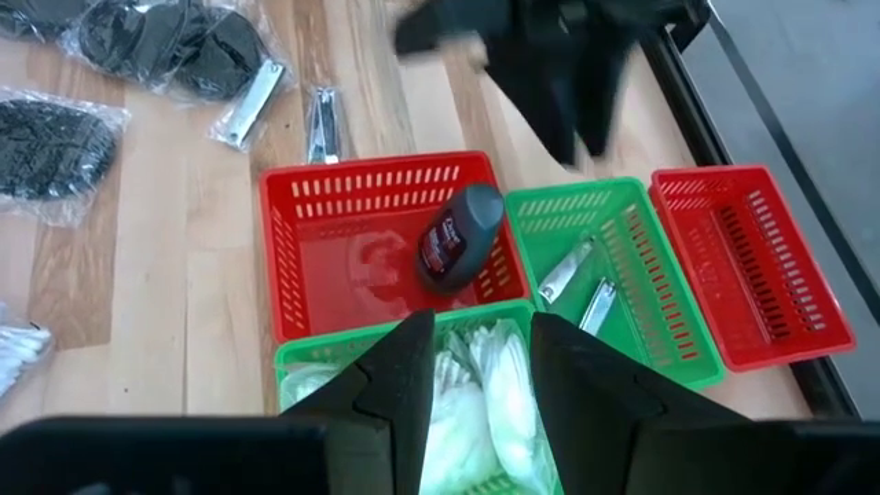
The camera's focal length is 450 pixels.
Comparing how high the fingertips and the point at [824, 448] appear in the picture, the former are higher.
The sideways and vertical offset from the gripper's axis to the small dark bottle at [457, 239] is 0.002 m left and 0.026 m down.
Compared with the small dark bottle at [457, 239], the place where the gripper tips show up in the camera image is lower.
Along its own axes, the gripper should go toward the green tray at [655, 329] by 0.148 m right and 0.116 m down.
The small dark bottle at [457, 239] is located 0.140 m from the end effector's fingertips.
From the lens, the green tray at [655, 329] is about 0.329 m away.
